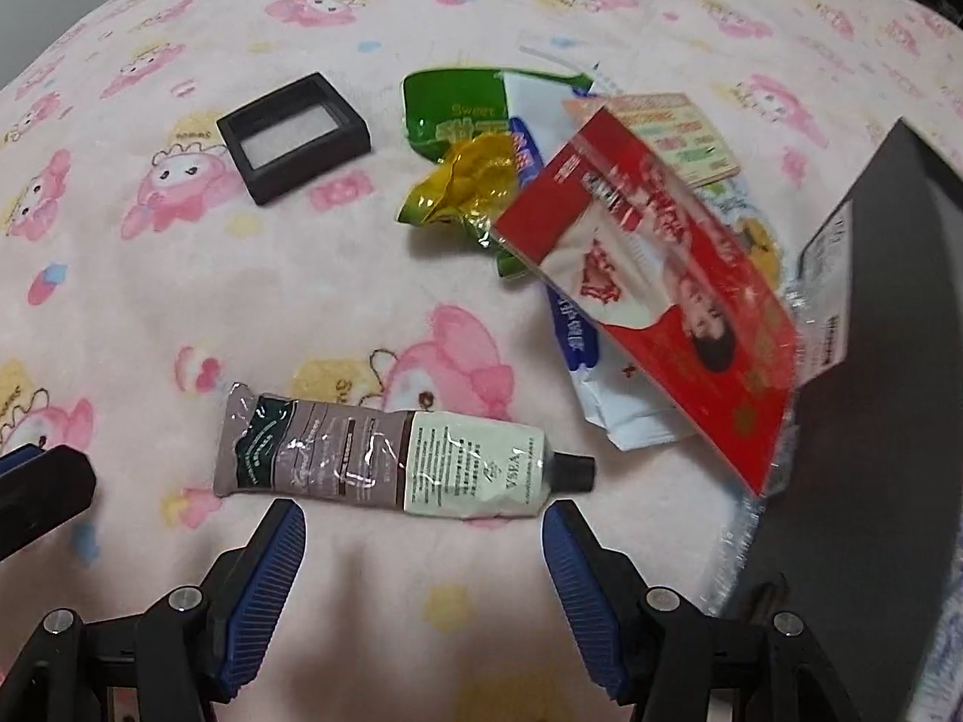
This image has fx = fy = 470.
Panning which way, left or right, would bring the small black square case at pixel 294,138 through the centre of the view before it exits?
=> Left
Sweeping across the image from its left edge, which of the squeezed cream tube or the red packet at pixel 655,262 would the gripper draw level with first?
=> The squeezed cream tube
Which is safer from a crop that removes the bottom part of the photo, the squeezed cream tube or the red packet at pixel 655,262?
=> The red packet
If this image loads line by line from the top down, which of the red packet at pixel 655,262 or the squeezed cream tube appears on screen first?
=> The red packet
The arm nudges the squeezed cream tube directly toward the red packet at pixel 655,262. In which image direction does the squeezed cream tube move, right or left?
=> Right
